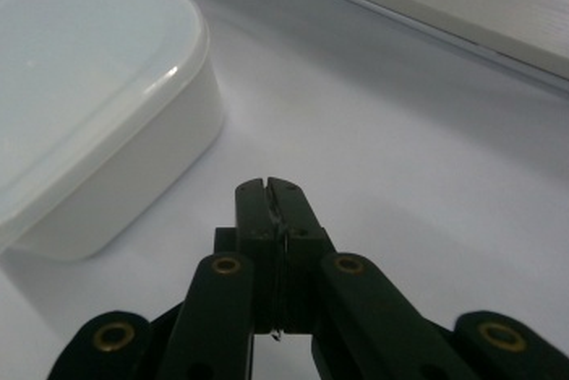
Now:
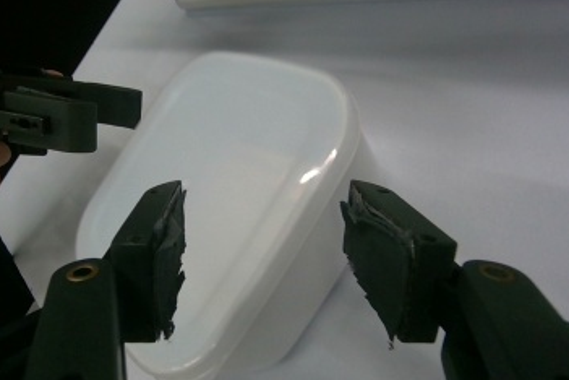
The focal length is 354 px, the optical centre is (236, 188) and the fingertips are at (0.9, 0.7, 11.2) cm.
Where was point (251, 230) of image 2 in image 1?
[78, 123]
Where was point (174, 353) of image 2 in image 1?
out of view
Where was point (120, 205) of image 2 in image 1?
out of view
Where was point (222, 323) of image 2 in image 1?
[27, 197]
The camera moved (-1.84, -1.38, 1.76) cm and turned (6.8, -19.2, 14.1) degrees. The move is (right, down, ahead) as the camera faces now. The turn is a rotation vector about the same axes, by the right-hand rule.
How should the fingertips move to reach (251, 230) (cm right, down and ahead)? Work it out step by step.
Match in image 1: (78, 123)
Lens distortion: small
Corrected for the turn = (78, 123) rotated by (-6.8, 19.2, -14.1) degrees = (201, 192)
Disparity in x = 201 − 251 = -50 px
Pixels from centre = 201 − 236 = -35 px
Depth = (focal length × move right − pixels from centre × move ahead) ÷ disparity = (354 × (-1.84) − (-35) × 1.76) ÷ (-50) = (-651.36 − (-61.6)) ÷ (-50) = -589.76 ÷ (-50) = 11.8 cm
Right of the camera = (x − centre x) × depth ÷ focal length = (251 − 236) × 11.8 ÷ 354 = 0.5 cm
Down from the camera = (y − centre y) × depth ÷ focal length = (230 − 188) × 11.8 ÷ 354 = 1.4 cm
Offset = (right, down, depth) − fingertips = (0.5, 1.4, 11.8) − (0.9, 0.7, 11.2) = (-0.4, 0.7, 0.6) cm
Between the fingers? yes
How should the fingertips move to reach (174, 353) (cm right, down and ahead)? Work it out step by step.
Match in image 1: out of view, so can't triangulate
Depth by eye ≈ 11.6 cm
Right of the camera = (x − centre x) × depth ÷ focal length = (174 − 236) × 11.6 ÷ 354 = -2.0 cm
Down from the camera = (y − centre y) × depth ÷ focal length = (353 − 188) × 11.6 ÷ 354 = 5.4 cm
Offset = (right, down, depth) − fingertips = (-2.0, 5.4, 11.6) − (0.9, 0.7, 11.2) = (-2.9, 4.7, 0.4) cm
Between the fingers? no
